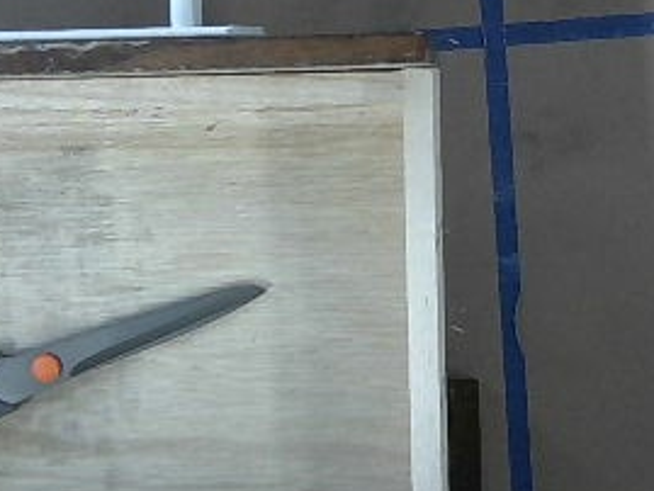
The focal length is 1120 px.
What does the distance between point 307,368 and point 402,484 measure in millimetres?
53

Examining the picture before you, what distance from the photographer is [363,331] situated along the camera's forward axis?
40.2 centimetres

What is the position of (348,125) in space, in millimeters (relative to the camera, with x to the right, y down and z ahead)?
(7, -42, 390)

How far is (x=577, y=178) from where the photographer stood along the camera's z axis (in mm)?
503

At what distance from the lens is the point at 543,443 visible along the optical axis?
0.540 m

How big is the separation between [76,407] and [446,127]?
0.646 feet

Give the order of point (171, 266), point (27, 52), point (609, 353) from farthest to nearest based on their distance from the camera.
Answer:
point (609, 353), point (171, 266), point (27, 52)

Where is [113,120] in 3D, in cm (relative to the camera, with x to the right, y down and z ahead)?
(-7.4, -4.4, 40.3)

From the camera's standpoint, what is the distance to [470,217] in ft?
1.691

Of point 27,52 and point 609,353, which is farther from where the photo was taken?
point 609,353

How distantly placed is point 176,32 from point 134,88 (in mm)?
22

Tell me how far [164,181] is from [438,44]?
155 millimetres

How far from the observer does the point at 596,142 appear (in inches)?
19.59

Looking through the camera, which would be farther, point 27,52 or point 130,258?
point 130,258

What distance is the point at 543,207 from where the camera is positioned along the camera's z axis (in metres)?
0.509

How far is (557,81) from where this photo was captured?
49.2 cm

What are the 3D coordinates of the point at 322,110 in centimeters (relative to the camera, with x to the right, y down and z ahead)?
(-0.2, -4.7, 39.0)

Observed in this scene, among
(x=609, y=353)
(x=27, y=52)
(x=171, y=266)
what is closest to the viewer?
(x=27, y=52)

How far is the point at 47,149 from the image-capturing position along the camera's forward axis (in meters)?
0.409

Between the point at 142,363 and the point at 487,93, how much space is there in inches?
7.59

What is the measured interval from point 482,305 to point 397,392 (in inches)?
5.22

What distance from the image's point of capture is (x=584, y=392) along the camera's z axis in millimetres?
531
